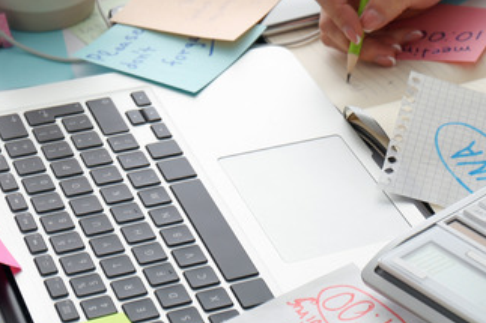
Tell me how long the blue sticky note at (167, 56) is, end to end. I need it in millimeters. Digits only. 90
How far does the laptop keyboard at (128, 235) sit from the blue sticky note at (167, 56) (millimeters)? Digits only. 165
which is nearer, the laptop keyboard or the blue sticky note at (167, 56) laptop keyboard
